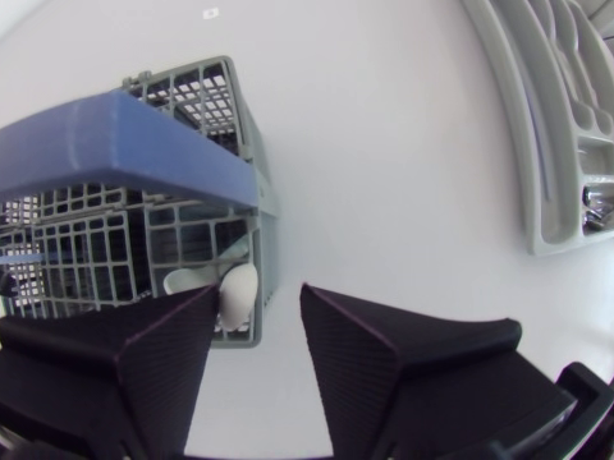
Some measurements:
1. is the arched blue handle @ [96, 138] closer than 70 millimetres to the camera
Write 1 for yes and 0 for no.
1
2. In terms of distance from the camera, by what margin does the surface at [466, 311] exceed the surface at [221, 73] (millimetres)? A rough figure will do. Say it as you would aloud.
one hundred eleven millimetres
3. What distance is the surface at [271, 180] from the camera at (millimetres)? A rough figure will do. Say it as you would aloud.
two hundred forty-five millimetres
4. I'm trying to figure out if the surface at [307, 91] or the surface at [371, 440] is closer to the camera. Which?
the surface at [371, 440]
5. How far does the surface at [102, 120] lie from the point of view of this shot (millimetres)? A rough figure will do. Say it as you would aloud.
thirty-nine millimetres
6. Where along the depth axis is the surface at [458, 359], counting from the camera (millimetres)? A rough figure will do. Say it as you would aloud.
forty-two millimetres
